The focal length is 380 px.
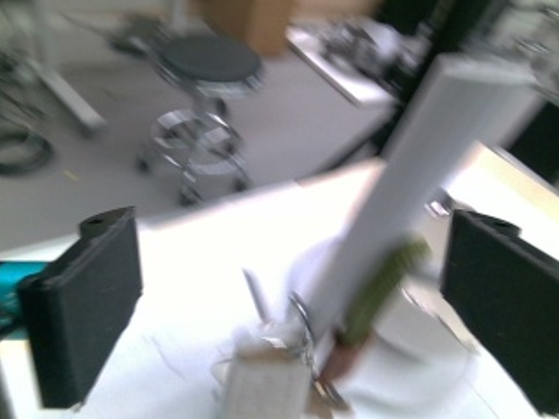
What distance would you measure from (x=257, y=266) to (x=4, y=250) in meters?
0.949

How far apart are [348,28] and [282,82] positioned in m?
0.546

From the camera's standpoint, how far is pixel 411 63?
2202 mm

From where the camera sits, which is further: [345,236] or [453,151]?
[345,236]

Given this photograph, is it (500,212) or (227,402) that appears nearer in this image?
(227,402)

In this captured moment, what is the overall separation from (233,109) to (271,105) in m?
0.216

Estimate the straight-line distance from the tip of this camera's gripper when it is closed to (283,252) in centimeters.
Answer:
27.7

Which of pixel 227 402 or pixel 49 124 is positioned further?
pixel 49 124

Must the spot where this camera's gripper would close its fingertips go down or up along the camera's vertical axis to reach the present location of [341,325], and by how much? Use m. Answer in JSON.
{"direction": "down", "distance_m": 0.042}

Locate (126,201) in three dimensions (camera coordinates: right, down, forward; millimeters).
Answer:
(-496, -26, 1198)

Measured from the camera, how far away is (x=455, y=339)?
0.851 ft

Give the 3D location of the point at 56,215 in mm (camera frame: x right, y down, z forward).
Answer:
(-669, 18, 1092)

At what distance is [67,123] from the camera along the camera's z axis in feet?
4.544

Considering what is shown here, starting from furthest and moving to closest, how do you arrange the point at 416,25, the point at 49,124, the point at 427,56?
1. the point at 416,25
2. the point at 49,124
3. the point at 427,56

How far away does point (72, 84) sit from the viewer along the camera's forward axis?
61.41 inches

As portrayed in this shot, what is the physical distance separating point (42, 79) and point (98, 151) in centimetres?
45.4

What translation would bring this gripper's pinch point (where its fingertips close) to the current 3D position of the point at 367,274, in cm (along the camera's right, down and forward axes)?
(2.9, 1.6, 2.3)

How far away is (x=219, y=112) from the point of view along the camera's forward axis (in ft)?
5.513

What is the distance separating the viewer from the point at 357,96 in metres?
2.091

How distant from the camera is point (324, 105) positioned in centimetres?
201.9

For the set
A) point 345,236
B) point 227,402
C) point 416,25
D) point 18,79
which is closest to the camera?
point 345,236

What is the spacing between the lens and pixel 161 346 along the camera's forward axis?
0.283 metres

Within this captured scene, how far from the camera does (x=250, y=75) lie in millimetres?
1051

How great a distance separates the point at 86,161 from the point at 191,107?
0.562 m

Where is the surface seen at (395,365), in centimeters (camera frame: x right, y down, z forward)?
(9.3, 12.5, 31.0)

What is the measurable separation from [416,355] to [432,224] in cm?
11.1

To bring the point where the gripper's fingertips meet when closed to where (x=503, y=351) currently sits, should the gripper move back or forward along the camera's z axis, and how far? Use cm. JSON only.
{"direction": "back", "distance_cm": 3.4}
